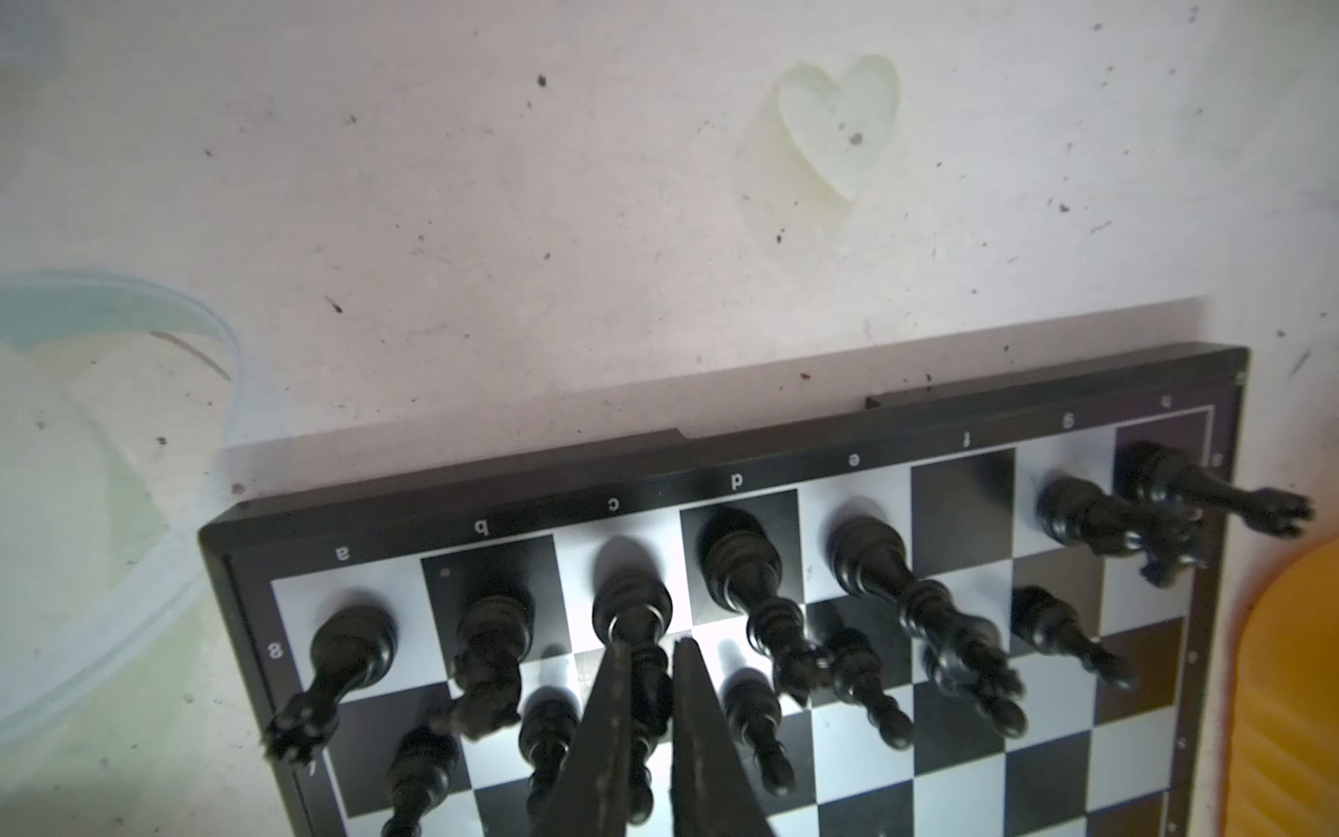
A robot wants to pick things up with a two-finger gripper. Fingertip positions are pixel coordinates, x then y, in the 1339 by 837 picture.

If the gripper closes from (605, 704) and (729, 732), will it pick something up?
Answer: No

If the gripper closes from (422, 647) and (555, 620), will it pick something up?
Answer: Yes

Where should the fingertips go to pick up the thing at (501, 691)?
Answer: [[474, 550], [520, 730]]

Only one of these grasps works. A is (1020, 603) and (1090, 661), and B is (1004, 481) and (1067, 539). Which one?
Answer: A

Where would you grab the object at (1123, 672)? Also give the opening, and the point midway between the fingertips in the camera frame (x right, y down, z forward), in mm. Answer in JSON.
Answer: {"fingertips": [[1018, 674], [1094, 584]], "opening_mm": 32, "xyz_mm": [116, 61, 135]}

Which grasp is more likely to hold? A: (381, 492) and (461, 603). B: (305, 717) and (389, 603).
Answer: B

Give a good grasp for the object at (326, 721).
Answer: [[256, 608], [431, 704]]

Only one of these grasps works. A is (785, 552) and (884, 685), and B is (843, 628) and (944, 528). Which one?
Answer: B

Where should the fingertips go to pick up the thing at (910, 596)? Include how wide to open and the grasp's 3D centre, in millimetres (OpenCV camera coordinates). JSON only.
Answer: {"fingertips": [[872, 513], [916, 658]], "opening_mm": 39, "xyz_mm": [57, 41, 110]}

